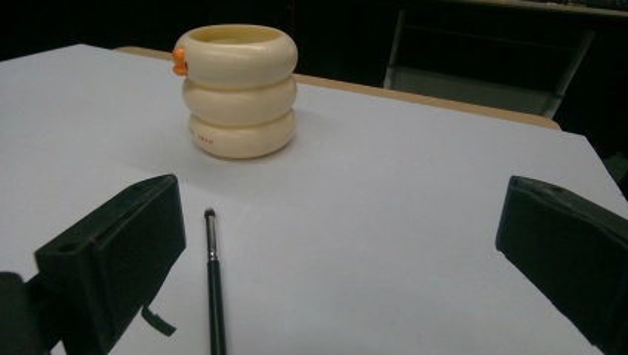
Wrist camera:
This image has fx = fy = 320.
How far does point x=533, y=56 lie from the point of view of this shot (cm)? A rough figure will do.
about 133 centimeters
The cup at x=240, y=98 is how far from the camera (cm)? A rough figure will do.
about 25 centimeters
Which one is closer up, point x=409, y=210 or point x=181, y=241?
point x=181, y=241
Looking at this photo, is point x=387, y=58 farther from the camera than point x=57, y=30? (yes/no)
yes
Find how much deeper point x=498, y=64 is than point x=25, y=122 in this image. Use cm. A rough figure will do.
about 108 centimeters
